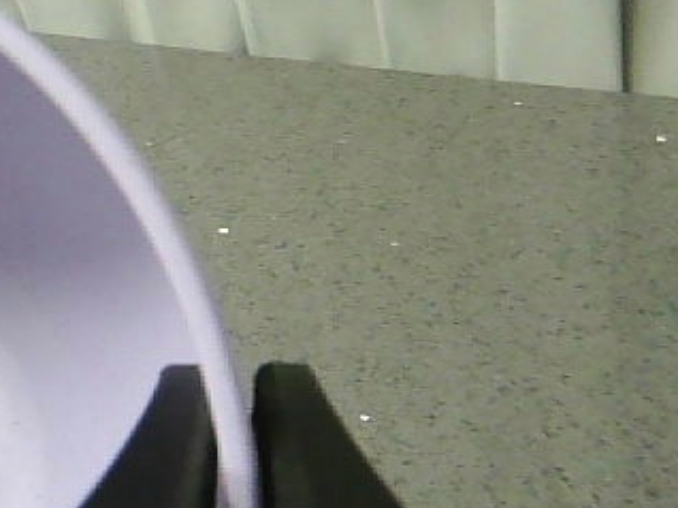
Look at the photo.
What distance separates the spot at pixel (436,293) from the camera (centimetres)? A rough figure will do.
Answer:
65 cm
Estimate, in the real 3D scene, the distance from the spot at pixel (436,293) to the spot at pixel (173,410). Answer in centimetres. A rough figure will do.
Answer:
56 cm
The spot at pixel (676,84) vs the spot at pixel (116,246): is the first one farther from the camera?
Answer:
yep
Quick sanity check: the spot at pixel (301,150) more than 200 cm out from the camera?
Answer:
nope
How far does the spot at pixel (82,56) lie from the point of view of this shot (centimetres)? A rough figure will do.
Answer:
97 cm
